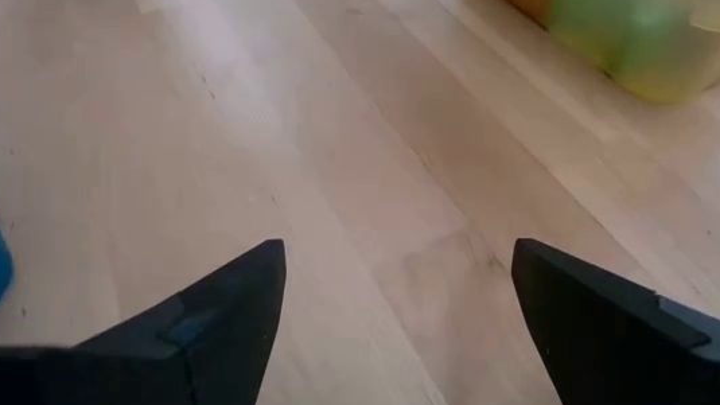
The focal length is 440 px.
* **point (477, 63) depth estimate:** 9.6 inches
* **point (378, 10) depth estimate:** 10.9 inches
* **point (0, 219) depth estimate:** 7.7 inches
